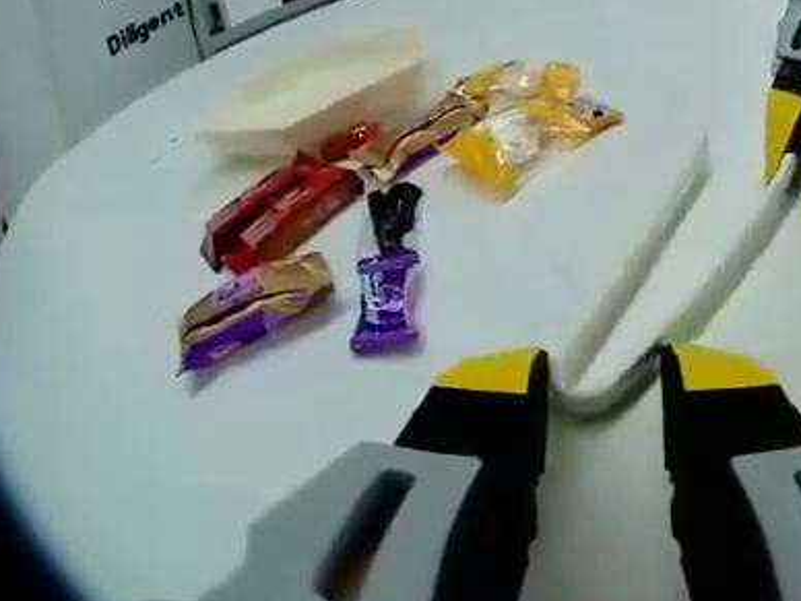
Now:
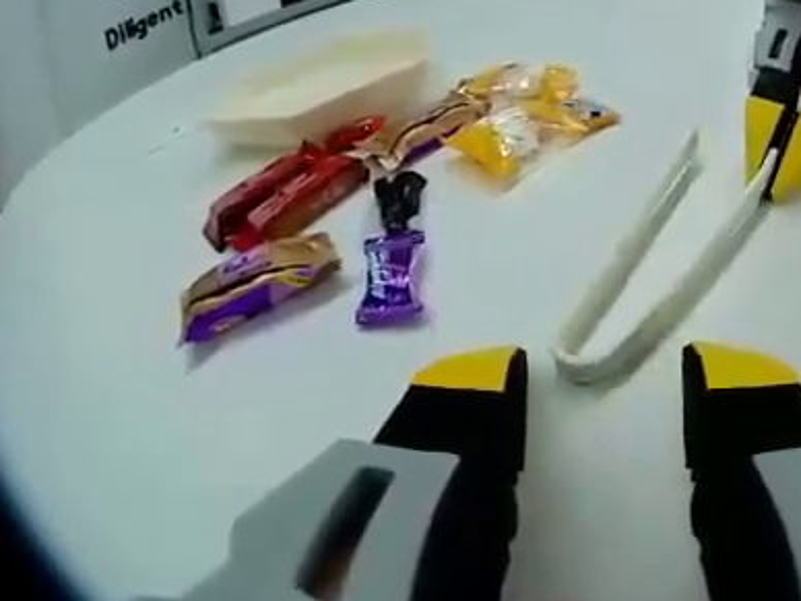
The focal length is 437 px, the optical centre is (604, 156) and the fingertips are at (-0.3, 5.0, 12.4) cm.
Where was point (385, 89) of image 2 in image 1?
[381, 93]
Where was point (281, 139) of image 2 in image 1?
[277, 148]
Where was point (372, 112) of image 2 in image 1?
[368, 118]
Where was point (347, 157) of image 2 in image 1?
[339, 168]
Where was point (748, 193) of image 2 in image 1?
[766, 197]
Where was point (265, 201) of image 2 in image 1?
[258, 218]
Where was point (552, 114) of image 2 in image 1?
[553, 115]
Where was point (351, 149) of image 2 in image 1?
[345, 159]
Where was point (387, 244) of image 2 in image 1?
[380, 265]
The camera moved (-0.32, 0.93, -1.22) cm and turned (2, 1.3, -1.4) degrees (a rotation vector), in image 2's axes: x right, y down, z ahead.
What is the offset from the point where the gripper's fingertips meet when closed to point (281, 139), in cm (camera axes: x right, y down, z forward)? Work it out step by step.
Same point in image 1: (277, 148)
Lens distortion: too large to triangulate
Depth by eye ≈ 23.0 cm
Right of the camera ≈ -21.2 cm
Down from the camera ≈ -1.1 cm
Offset = (right, down, depth) - fingertips = (-21.2, -1.1, 23.0) - (-0.3, 5.0, 12.4) = (-20.9, -6.1, 10.6) cm
Between the fingers? no
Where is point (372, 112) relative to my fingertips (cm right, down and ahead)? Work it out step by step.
Same point in image 1: (368, 118)
Lens distortion: too large to triangulate
Depth by eye ≈ 26.8 cm
Right of the camera ≈ -15.8 cm
Down from the camera ≈ -3.0 cm
Offset = (right, down, depth) - fingertips = (-15.8, -3.0, 26.8) - (-0.3, 5.0, 12.4) = (-15.5, -8.0, 14.4) cm
Between the fingers? no
